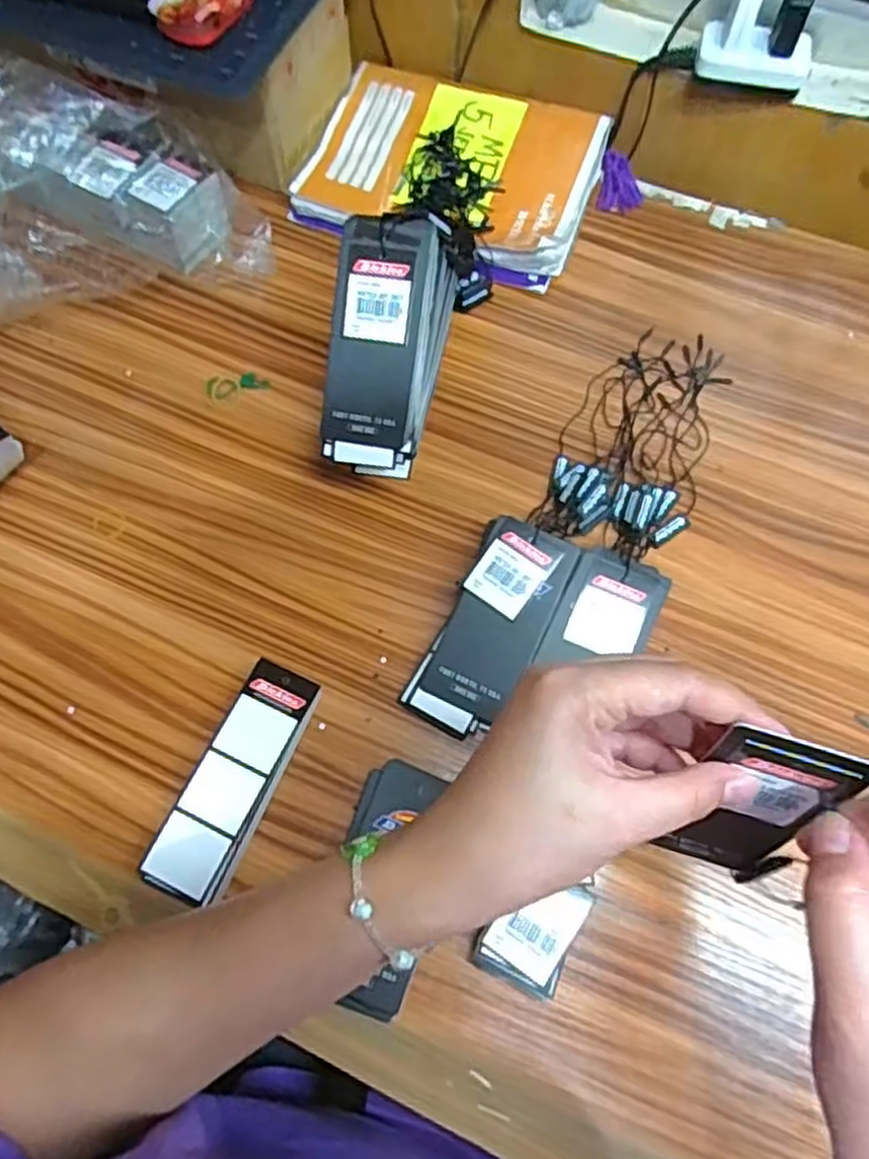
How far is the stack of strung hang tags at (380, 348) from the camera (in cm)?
44.7
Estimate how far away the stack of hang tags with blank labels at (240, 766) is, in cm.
39.3
